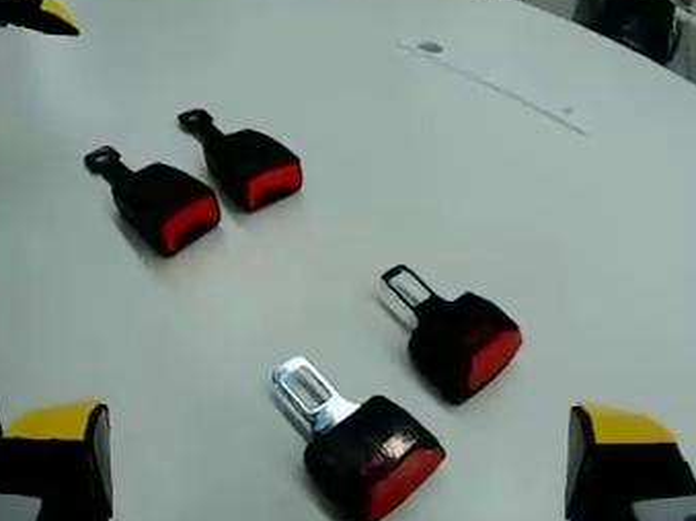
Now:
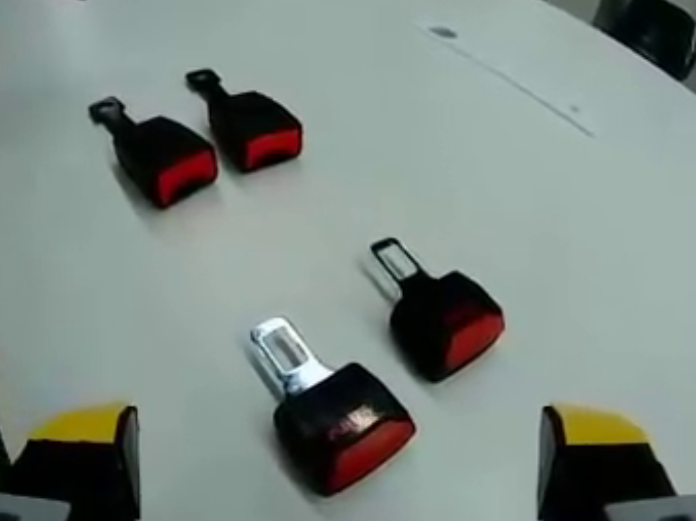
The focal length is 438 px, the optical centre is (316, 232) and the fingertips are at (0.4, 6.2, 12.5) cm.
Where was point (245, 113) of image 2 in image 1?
[242, 153]
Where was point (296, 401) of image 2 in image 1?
[325, 438]
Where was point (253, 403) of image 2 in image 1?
[282, 444]
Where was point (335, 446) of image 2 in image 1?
[368, 479]
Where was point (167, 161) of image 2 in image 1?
[169, 208]
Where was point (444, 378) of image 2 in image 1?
[466, 399]
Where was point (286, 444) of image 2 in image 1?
[318, 481]
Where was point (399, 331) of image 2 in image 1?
[418, 358]
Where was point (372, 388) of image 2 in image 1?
[399, 419]
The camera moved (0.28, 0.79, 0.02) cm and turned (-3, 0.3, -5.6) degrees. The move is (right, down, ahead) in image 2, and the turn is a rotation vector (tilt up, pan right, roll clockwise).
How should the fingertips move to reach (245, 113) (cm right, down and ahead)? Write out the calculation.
In image 1: (242, 153)
Lens distortion: small
With the camera's turn undone = (242, 153) rotated by (3, -0.3, 5.6) degrees = (248, 122)
Parallax in y = 122 - 113 = 9 px, too small to triangulate
Estimated depth ≈ 31.7 cm
Right of the camera ≈ -5.4 cm
Down from the camera ≈ -8.9 cm
Offset = (right, down, depth) - fingertips = (-5.4, -8.9, 31.7) - (0.4, 6.2, 12.5) = (-5.8, -15.1, 19.2) cm
Between the fingers? no
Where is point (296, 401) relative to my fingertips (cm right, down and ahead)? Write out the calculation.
In image 1: (325, 438)
Lens distortion: too large to triangulate
Estimated depth ≈ 18.7 cm
Right of the camera ≈ -0.9 cm
Down from the camera ≈ 7.6 cm
Offset = (right, down, depth) - fingertips = (-0.9, 7.6, 18.7) - (0.4, 6.2, 12.5) = (-1.3, 1.4, 6.2) cm
Between the fingers? no
